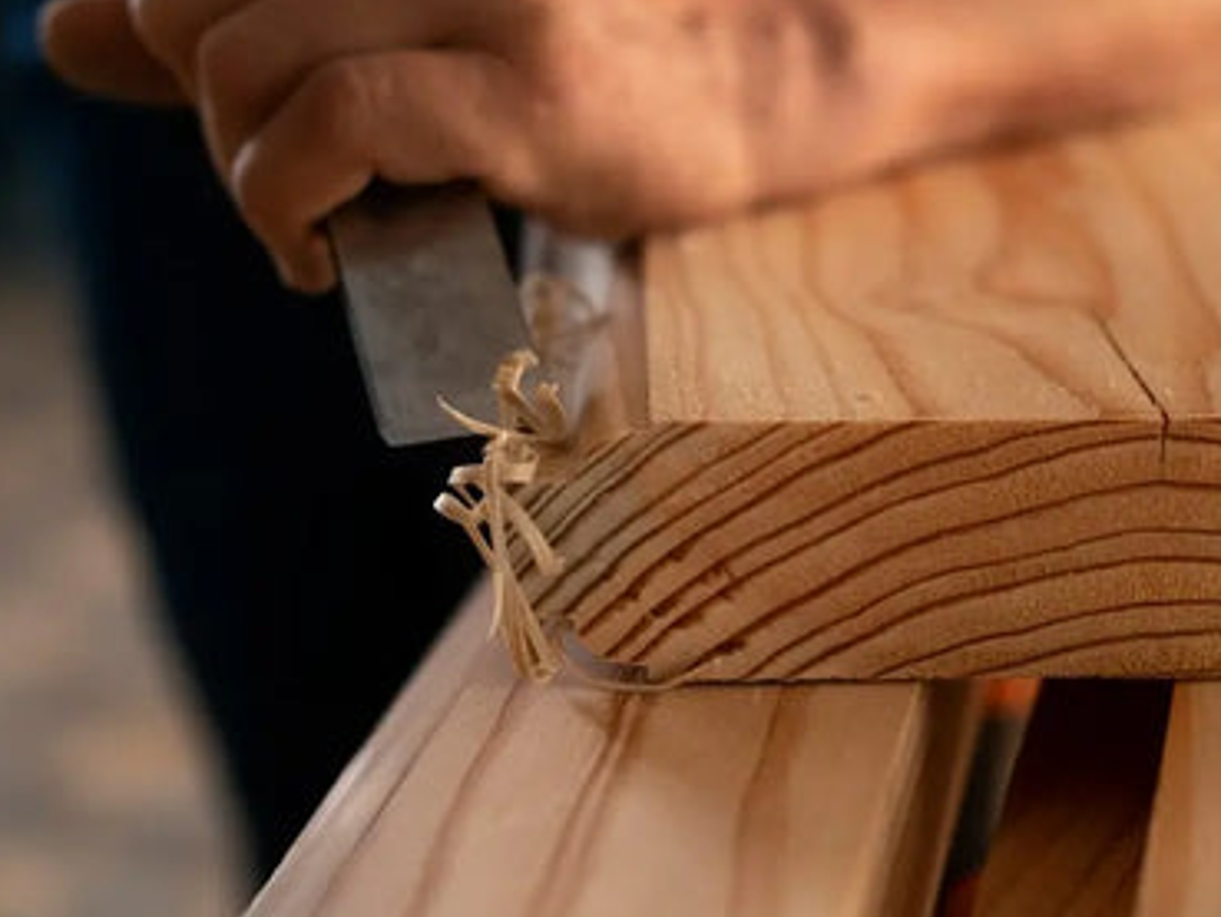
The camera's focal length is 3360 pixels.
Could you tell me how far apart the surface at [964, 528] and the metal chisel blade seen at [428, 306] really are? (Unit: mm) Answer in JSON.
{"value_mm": 106}
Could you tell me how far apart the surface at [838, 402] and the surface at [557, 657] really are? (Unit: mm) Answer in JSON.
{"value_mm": 61}
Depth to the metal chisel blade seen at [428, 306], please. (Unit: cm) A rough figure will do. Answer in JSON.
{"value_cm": 57}
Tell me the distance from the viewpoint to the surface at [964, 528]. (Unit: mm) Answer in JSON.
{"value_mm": 521}
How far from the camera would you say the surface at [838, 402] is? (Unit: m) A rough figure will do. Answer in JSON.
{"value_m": 0.53}
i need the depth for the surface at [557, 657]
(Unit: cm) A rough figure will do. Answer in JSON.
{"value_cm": 53}
